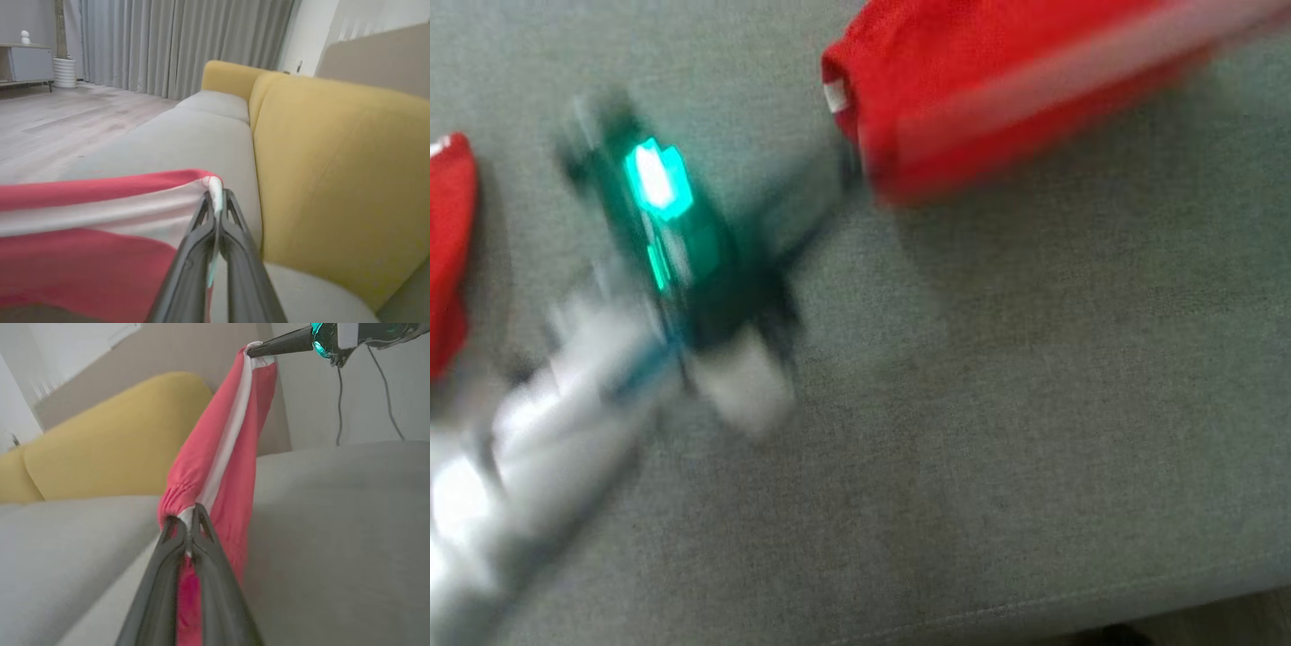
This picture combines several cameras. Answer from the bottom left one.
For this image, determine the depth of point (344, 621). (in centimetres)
17.9cm.
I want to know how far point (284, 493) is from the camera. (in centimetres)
38.0cm.
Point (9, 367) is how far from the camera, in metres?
1.230m.
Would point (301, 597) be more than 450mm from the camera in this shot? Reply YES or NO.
NO.
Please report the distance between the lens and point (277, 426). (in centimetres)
80.7cm.
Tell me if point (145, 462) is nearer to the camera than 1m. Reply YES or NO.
YES.
